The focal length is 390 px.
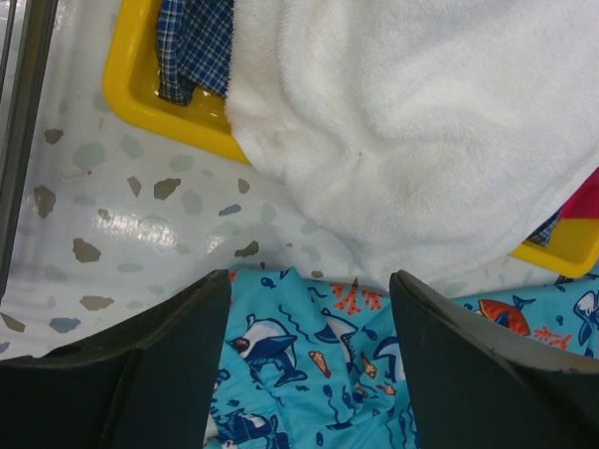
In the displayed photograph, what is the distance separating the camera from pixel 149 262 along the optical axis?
281 mm

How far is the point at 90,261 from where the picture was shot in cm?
27.0

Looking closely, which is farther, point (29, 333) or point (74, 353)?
point (29, 333)

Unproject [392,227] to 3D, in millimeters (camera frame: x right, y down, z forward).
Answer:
(51, 2, 214)

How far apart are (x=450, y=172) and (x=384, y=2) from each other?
88 millimetres

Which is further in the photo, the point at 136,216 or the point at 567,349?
the point at 567,349

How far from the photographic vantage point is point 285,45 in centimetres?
18.3

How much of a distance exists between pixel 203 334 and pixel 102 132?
19.1 cm

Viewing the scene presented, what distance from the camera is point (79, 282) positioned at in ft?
0.893

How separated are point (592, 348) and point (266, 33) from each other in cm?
44.0

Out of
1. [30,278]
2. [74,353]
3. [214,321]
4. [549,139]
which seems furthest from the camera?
[30,278]

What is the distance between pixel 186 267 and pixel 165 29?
160 mm

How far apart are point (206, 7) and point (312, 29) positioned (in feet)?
0.246

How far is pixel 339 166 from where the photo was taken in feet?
0.704

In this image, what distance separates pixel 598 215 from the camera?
0.300 meters

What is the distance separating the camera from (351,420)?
1.018ft

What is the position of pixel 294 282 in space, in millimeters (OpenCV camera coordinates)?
(-3, 39, 265)

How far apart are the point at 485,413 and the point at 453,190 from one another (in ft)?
0.506

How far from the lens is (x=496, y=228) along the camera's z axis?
0.231m

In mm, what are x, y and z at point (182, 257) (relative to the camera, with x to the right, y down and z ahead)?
(-85, 24, 286)

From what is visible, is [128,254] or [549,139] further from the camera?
[128,254]

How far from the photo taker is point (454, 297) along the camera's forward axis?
1.182ft

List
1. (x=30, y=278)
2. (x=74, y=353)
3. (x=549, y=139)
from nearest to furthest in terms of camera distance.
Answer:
(x=74, y=353)
(x=549, y=139)
(x=30, y=278)
